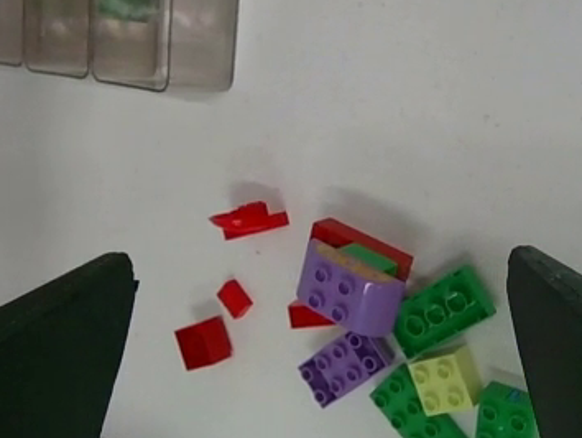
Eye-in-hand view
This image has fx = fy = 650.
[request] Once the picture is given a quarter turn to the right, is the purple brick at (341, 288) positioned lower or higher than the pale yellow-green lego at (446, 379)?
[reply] Higher.
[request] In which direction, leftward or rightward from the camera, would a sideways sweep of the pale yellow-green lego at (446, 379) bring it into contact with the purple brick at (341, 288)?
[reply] Leftward.
